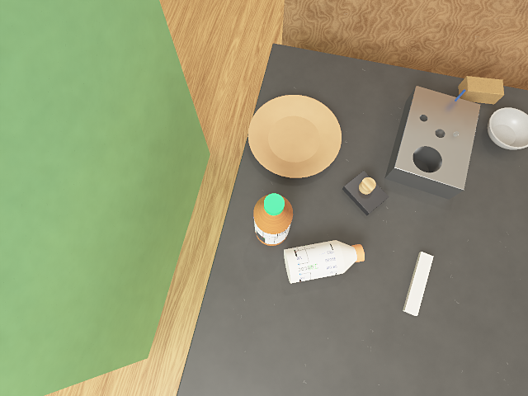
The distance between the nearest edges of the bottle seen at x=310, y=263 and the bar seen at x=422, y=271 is 9.7 cm.
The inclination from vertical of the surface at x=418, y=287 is 90°.
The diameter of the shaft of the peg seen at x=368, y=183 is 2.6 cm.
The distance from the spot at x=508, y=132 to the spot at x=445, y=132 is 16.8 cm.
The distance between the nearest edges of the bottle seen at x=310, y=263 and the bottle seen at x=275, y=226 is 1.7 cm.
